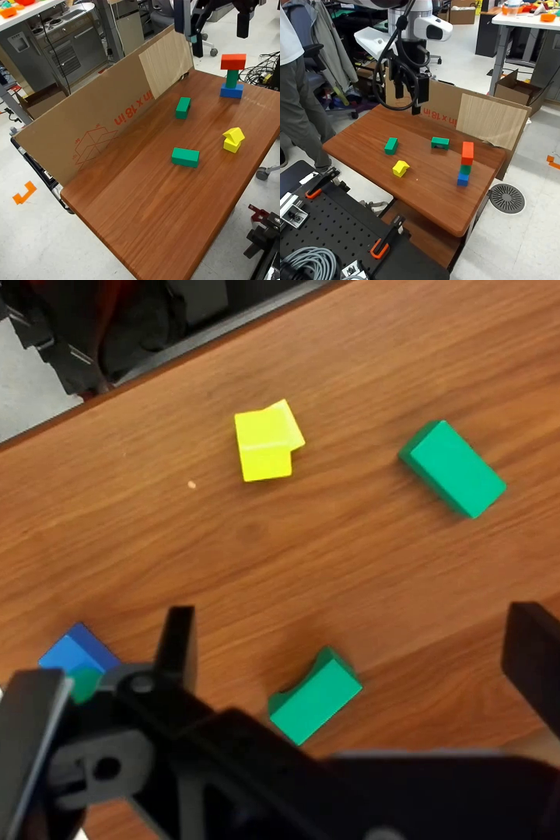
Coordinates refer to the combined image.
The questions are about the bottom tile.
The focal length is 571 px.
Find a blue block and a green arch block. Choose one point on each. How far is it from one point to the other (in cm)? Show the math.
Blue block: at (75, 650), depth: about 36.7 cm
Green arch block: at (316, 700), depth: about 37.6 cm
Difference across the image: about 15.9 cm
Depth difference = 37.6 - 36.7 = 0.9 cm
Distance = sqrt(difference across the image^2 + depth difference^2) = sqrt(15.9^2 + 0.9^2) = 15.9 cm
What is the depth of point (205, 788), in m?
0.094
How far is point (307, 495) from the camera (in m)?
0.385
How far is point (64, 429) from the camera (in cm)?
37.0
